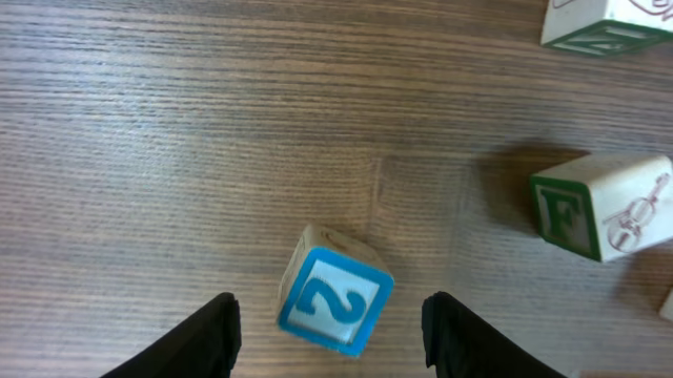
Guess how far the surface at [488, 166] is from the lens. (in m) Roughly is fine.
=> It's about 0.14 meters away.
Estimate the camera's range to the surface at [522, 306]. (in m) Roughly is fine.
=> 0.15 meters, roughly.
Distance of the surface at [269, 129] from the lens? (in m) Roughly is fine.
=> Somewhere near 0.13 meters.
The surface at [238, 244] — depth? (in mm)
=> Looks like 131 millimeters.
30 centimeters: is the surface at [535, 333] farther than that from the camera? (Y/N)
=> N
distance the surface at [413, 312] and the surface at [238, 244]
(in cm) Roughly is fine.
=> The distance is about 8 centimeters.
